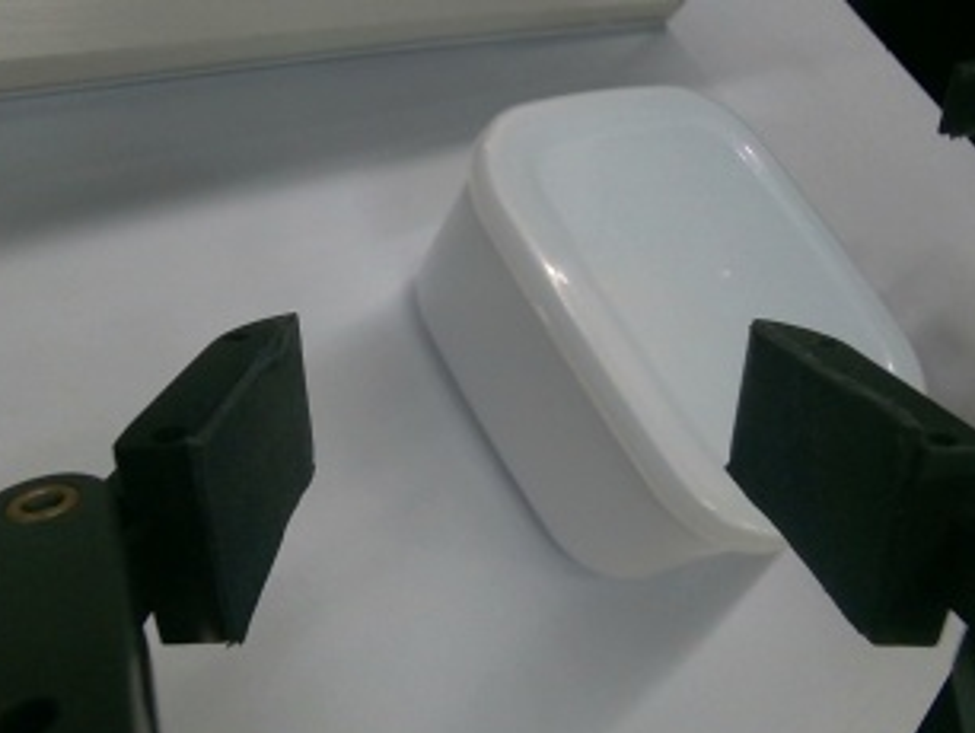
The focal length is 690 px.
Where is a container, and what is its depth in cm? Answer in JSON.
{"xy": [632, 320], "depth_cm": 15.9}
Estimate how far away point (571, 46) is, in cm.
31.8
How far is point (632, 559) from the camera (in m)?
0.178
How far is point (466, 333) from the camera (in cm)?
19.1
